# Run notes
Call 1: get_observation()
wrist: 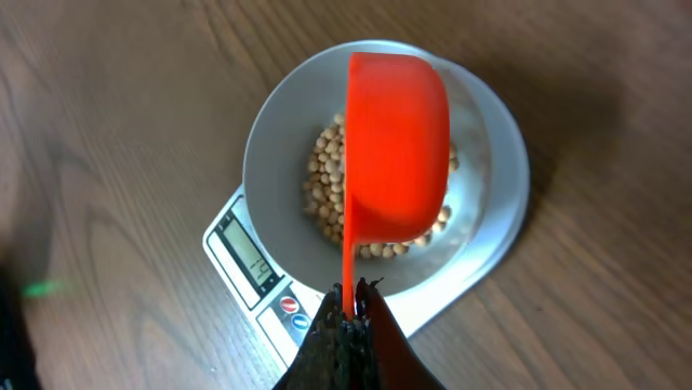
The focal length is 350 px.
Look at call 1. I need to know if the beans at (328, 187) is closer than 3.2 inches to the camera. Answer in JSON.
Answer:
{"answer": false}
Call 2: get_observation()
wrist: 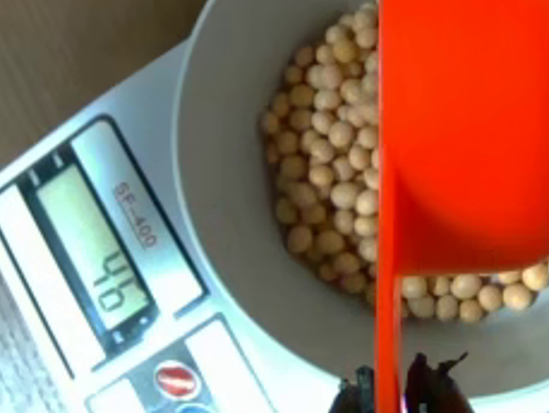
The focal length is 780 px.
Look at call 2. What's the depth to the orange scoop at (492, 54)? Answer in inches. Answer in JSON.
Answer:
{"answer_in": 3.6}
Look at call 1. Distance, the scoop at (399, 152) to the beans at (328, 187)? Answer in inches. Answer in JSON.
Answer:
{"answer_in": 4.4}
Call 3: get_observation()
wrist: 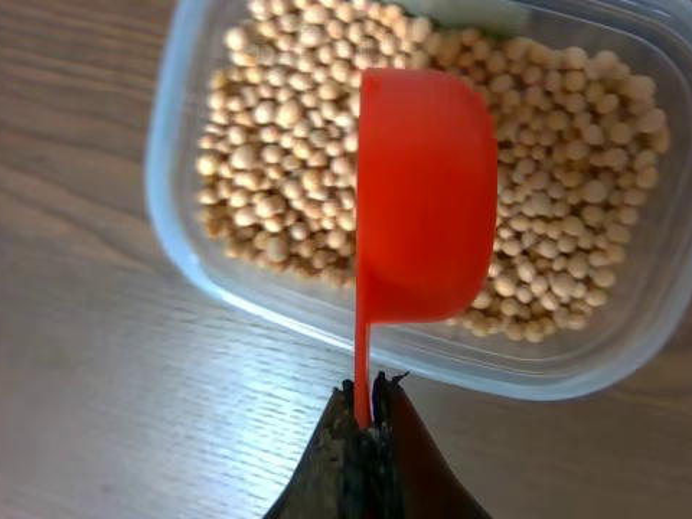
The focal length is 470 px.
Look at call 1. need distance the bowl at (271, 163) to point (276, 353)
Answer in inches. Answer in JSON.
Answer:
{"answer_in": 5.4}
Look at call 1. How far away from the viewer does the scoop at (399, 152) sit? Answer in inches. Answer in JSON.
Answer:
{"answer_in": 3.7}
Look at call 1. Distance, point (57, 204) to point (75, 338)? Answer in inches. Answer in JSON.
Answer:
{"answer_in": 5.6}
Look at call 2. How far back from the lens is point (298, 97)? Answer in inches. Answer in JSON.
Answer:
{"answer_in": 7.9}
